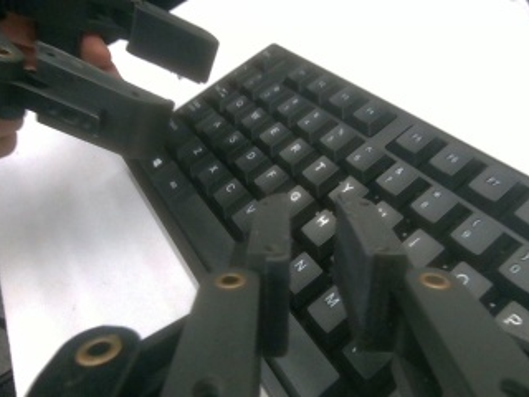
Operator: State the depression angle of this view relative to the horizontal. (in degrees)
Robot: 50
